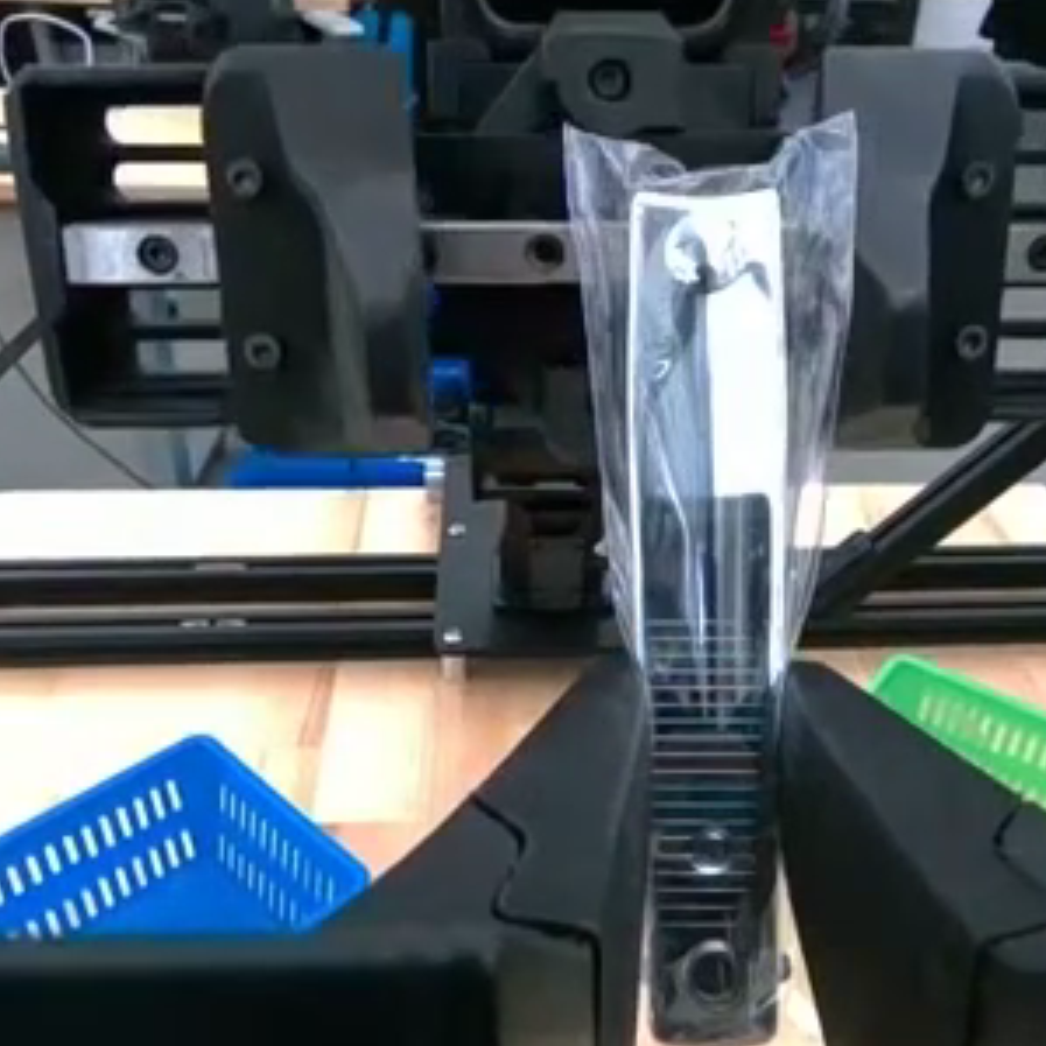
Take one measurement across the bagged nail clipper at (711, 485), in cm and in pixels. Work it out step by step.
Real size ≈ 8.2 cm
Opposite edges: (711, 169), (711, 1044)
Size in the image = 1044 - 169 = 875 px
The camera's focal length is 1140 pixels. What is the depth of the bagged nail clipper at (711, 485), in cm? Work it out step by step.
Distance from the camera = focal length × real size / size in the image = 1140 × 8.2 / 875 = 10.7 cm
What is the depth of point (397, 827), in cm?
49.4
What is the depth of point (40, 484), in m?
2.41
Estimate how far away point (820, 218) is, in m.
0.11
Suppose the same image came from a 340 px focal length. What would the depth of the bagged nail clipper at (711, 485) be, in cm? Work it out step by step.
Distance from the camera = focal length × real size / size in the image = 340 × 8.2 / 875 = 3.2 cm
